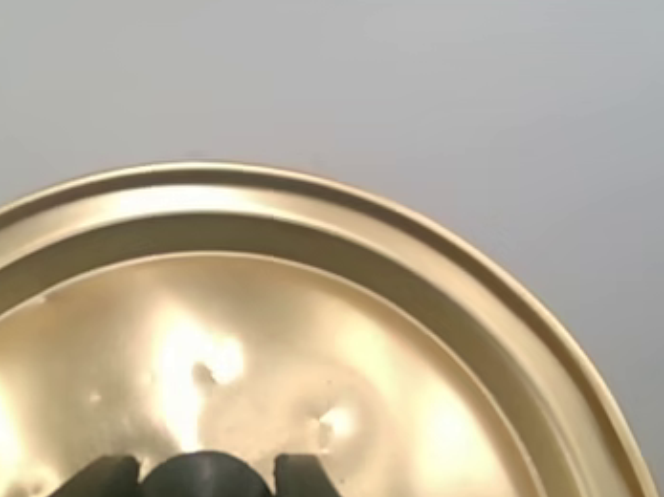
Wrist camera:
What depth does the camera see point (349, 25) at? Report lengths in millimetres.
Point (349, 25) sits about 406 millimetres away.
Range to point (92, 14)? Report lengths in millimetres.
Looks like 418 millimetres.
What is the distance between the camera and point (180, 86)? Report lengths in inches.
Its depth is about 15.4 inches.
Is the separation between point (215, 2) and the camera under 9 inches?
Nope.
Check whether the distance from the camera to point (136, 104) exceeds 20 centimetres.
Yep.
